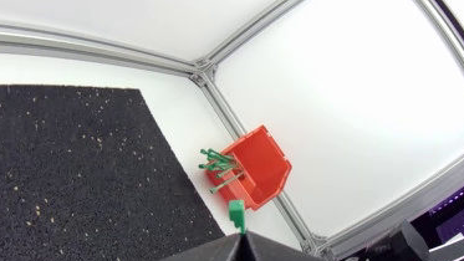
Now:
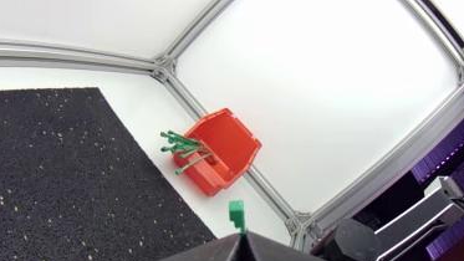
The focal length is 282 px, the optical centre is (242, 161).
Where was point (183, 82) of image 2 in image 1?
[221, 90]
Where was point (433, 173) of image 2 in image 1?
[445, 207]
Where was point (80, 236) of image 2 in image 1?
[115, 252]
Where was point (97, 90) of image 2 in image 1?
[138, 92]
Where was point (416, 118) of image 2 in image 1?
[442, 161]
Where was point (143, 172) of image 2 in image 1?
[178, 185]
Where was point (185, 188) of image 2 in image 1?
[217, 206]
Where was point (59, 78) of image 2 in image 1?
[100, 75]
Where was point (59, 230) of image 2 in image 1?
[94, 245]
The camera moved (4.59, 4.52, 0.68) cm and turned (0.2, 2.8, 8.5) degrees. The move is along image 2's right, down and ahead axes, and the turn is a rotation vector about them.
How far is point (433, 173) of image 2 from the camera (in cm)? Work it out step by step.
In image 1: (445, 207)
Lens distortion: too large to triangulate
Depth by eye ≈ 229.1 cm
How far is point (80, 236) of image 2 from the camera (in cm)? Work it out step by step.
In image 1: (115, 252)
Lens distortion: too large to triangulate
Depth by eye ≈ 30.4 cm
